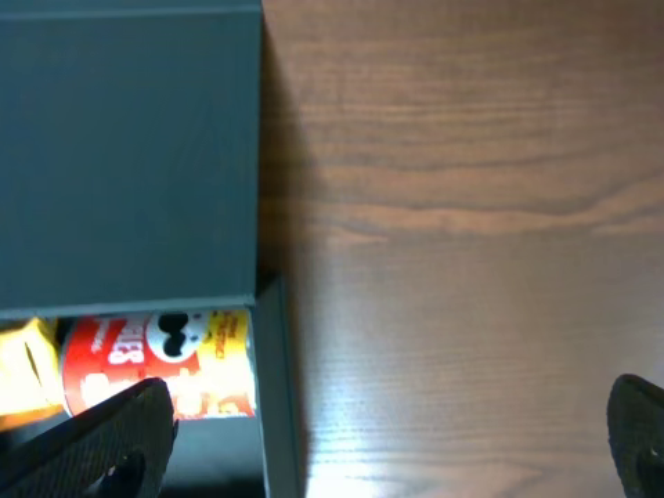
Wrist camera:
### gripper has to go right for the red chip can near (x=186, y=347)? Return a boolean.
false

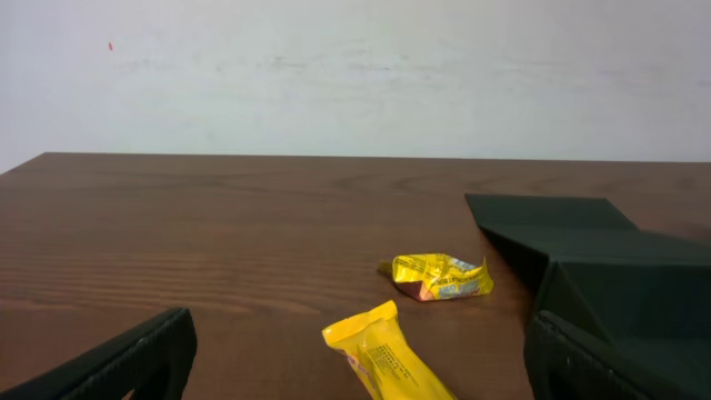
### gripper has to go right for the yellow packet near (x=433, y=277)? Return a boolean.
true

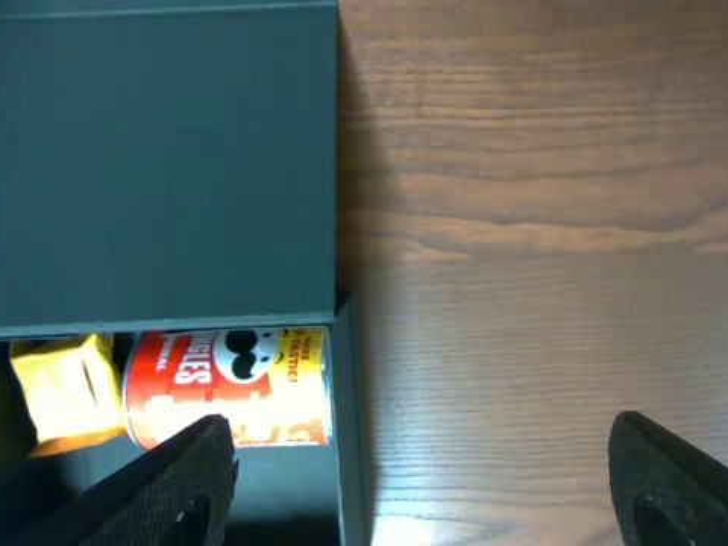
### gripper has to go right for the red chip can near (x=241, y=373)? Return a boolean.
false

